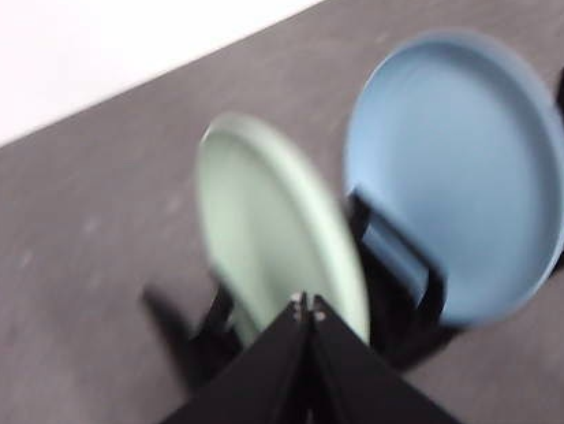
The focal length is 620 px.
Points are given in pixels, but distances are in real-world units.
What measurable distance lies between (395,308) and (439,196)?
0.085m

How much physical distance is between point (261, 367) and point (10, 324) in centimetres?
51.0

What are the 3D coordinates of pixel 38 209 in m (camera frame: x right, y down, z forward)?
(-0.245, -0.002, 0.640)

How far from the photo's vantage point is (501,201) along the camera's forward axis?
39.4 centimetres

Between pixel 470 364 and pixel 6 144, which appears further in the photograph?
pixel 6 144

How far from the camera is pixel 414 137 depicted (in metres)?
0.443

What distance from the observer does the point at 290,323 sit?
0.377 feet

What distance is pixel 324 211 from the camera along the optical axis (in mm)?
313

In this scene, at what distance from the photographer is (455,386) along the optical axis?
0.425 m

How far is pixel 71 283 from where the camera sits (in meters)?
0.564

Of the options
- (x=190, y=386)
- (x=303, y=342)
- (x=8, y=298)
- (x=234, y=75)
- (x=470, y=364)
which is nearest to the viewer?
(x=303, y=342)

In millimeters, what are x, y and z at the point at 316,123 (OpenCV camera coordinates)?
(35, -92, 640)

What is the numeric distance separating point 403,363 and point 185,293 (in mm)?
198

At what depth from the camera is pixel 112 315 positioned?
20.95 inches

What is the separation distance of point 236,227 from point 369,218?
10.0 centimetres

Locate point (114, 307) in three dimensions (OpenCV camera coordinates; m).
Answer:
(-0.142, 0.081, 0.538)

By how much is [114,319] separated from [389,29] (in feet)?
1.482

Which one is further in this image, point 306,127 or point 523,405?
point 306,127

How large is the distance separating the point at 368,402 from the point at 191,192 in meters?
0.538

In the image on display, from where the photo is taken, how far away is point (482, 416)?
406 millimetres

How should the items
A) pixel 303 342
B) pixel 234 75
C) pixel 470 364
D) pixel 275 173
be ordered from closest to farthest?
pixel 303 342
pixel 275 173
pixel 470 364
pixel 234 75

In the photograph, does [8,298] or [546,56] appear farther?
[546,56]

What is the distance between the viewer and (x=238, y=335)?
1.518 ft
